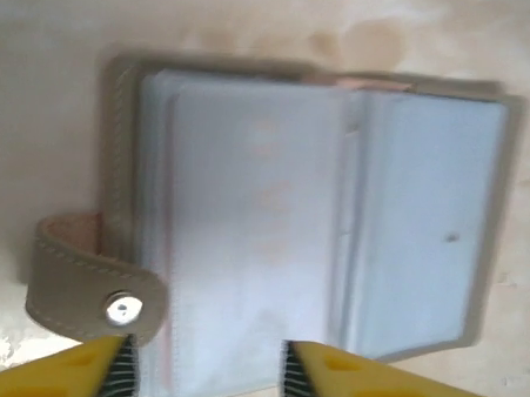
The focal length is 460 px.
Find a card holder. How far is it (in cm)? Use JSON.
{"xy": [296, 201], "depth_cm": 14.2}
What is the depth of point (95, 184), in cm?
12.5
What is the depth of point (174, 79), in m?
0.123
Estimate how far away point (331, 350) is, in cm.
8.4
